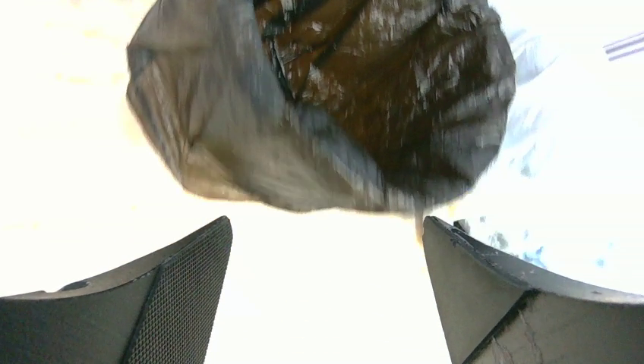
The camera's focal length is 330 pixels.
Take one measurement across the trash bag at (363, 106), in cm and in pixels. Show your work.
Actual span ≈ 29.6 cm
Edge pixels: (131, 106), (507, 106)
Span in pixels = 507 - 131 = 376 px
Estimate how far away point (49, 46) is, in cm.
30.9
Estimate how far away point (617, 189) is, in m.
0.386
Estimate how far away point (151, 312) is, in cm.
8.1
